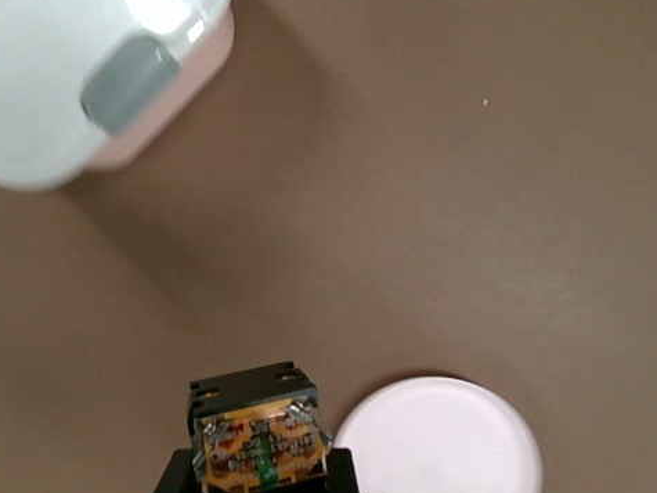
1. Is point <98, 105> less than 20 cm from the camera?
No.
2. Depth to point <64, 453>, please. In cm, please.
50.5 cm.
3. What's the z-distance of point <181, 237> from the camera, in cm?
I'd say 49.7 cm.
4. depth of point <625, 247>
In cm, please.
It's about 48.7 cm away.
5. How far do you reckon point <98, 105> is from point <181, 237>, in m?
0.179 m or so.
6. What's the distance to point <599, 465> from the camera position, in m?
Estimated at 0.493 m.
